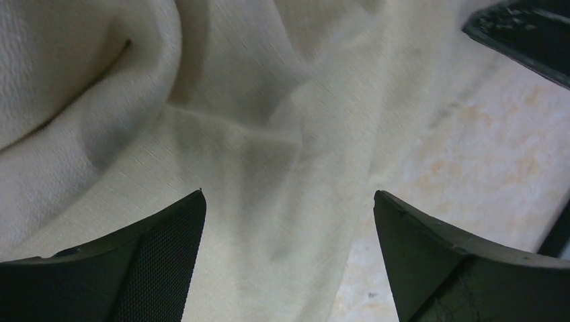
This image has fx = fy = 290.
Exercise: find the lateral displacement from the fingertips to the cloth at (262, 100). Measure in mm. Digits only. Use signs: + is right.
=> -16
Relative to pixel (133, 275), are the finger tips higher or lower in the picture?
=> higher
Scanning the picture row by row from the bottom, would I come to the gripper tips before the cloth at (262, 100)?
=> yes
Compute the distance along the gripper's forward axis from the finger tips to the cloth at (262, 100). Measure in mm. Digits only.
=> 51
